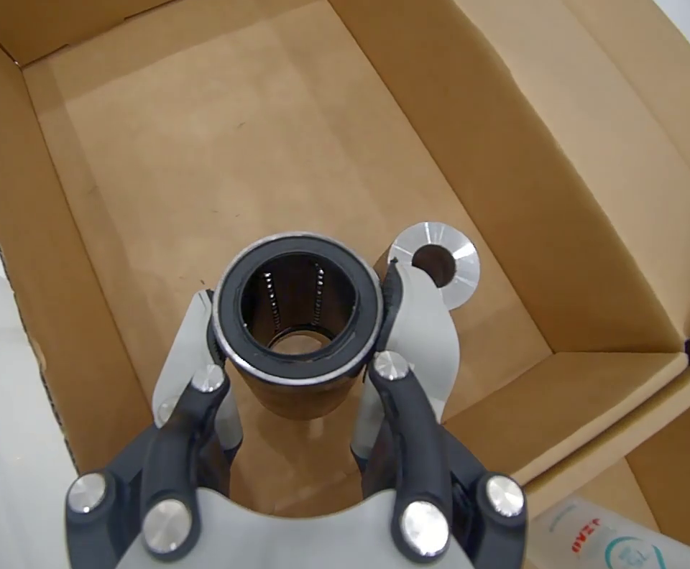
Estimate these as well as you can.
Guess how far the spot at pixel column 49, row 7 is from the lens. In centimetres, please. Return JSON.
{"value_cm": 17.2}
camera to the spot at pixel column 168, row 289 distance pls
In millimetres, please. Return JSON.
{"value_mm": 174}
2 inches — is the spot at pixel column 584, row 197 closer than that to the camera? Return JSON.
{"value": false}
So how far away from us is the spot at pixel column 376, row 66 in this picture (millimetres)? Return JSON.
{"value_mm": 216}
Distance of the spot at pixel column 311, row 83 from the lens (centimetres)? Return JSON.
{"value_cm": 21.1}
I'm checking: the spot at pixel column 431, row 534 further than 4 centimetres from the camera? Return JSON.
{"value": true}
